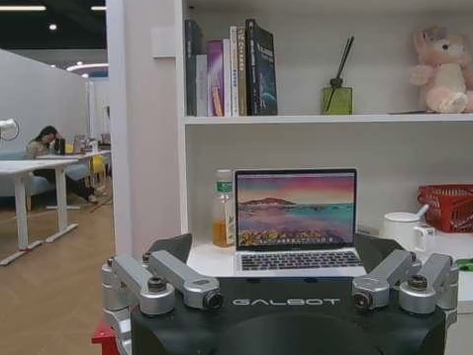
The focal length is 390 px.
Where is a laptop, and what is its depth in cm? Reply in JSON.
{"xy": [294, 221], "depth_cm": 94.9}
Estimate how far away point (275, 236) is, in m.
0.951
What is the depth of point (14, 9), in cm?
540.4
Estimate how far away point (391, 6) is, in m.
1.141
